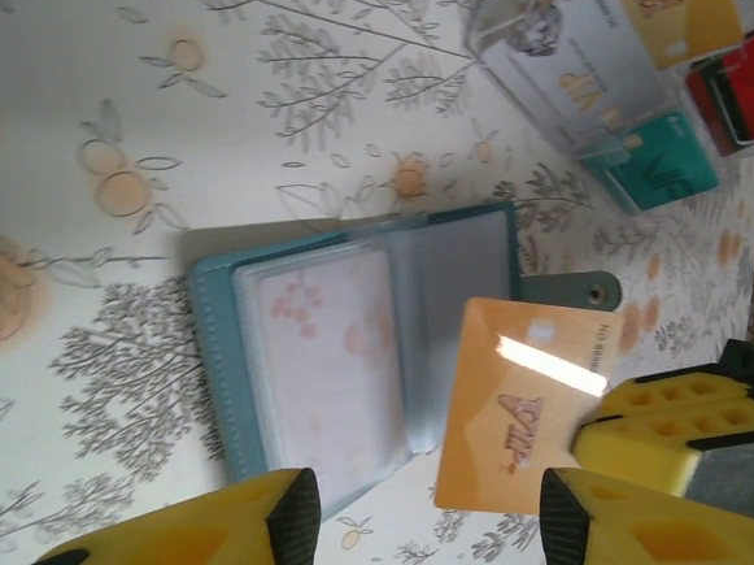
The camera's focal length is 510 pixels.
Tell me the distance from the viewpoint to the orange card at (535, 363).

approx. 17.3 centimeters

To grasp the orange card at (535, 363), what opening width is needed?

approx. 4.9 centimeters

